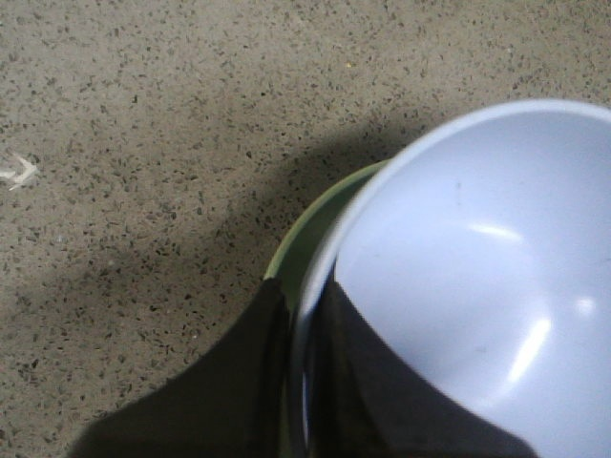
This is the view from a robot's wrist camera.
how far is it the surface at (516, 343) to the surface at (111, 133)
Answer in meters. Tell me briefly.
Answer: Taking depth into account, the surface at (516, 343) and the surface at (111, 133) are 0.171 meters apart.
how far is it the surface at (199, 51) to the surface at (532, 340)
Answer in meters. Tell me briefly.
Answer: Taking depth into account, the surface at (199, 51) and the surface at (532, 340) are 0.173 meters apart.
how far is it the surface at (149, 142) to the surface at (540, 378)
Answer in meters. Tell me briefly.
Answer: Taking depth into account, the surface at (149, 142) and the surface at (540, 378) are 0.170 meters apart.
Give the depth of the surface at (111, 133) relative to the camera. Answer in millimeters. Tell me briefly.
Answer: In this image, the depth of the surface at (111, 133) is roughly 191 millimeters.
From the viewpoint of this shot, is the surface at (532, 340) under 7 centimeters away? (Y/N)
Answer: N
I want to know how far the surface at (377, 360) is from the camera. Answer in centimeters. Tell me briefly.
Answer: From the viewpoint of this photo, the surface at (377, 360) is 8.1 centimeters away.
